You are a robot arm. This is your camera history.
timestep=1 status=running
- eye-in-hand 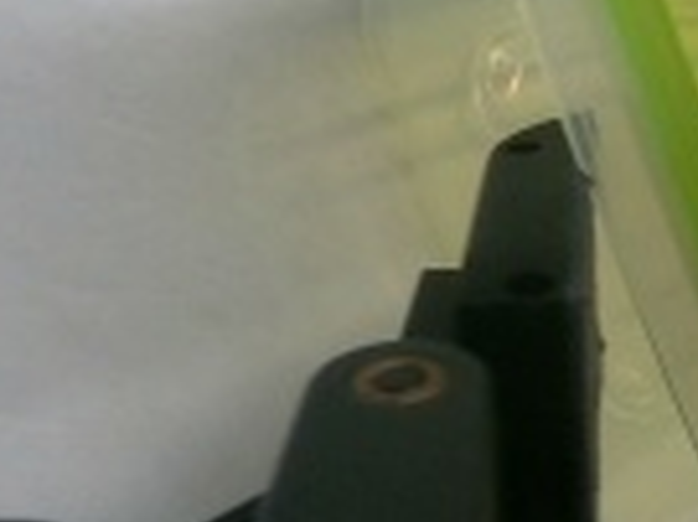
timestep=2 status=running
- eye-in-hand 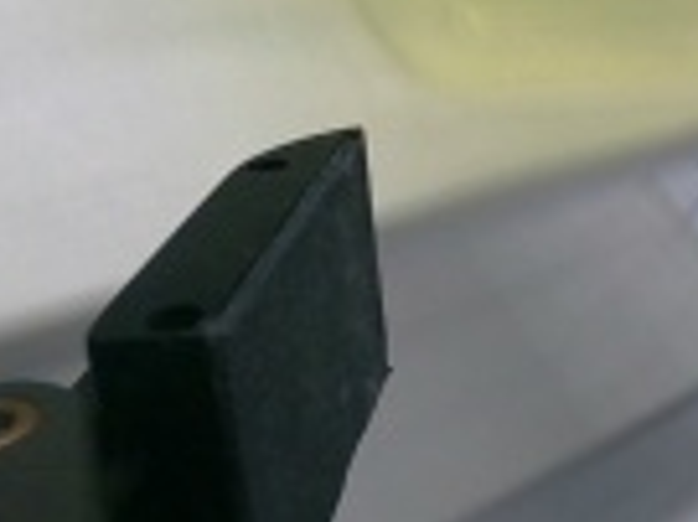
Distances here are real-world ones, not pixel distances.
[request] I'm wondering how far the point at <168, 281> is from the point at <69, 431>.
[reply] 1.4 cm
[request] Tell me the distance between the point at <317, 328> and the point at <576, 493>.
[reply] 32.6 cm
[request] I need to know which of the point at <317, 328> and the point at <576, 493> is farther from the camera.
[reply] The point at <576, 493>
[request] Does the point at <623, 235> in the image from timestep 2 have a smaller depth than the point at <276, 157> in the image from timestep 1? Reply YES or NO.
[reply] NO
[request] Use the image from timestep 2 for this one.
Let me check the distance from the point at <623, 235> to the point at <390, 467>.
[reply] 16.1 cm
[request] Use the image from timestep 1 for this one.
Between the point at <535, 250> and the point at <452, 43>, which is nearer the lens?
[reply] The point at <535, 250>
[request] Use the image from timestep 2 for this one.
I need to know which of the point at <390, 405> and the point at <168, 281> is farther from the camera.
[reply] The point at <390, 405>
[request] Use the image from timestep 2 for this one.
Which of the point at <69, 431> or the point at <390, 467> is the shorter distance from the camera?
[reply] The point at <69, 431>
